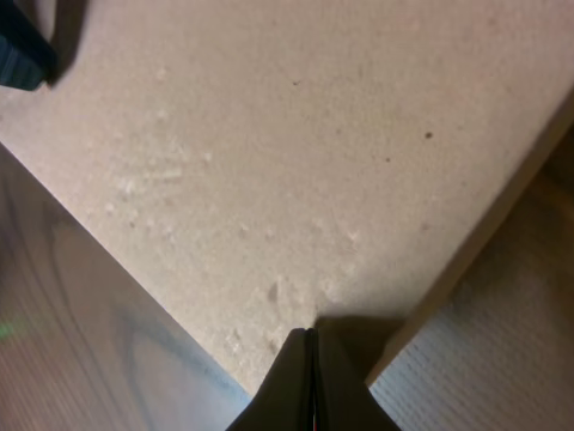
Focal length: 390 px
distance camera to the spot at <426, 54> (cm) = 9
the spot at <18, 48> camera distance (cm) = 14
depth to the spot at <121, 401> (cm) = 27
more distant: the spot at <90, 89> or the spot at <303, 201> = spot at <90, 89>
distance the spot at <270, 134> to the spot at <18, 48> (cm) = 10
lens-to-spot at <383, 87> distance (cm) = 10
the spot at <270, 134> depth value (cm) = 11
